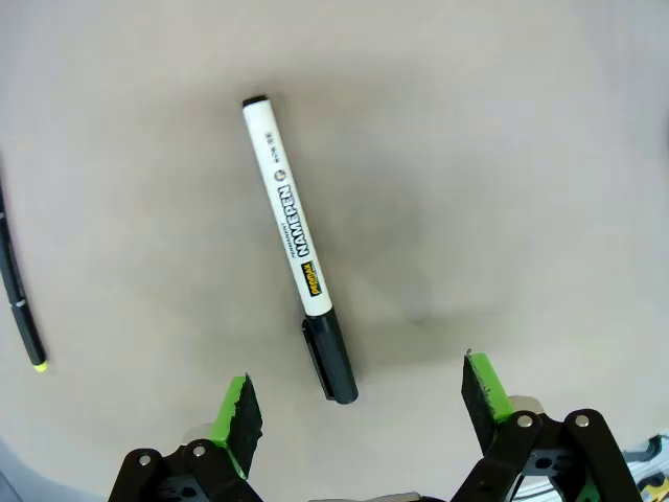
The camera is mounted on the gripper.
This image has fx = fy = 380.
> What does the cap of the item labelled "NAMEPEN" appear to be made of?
The cap appears to be made of plastic.
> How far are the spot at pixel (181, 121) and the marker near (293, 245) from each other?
0.067 m.
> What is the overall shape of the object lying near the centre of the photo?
It is long, slender and roughly cylindrical.
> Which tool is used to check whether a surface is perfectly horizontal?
A spirit level
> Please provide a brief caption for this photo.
Name pen lying before a robotic gripper
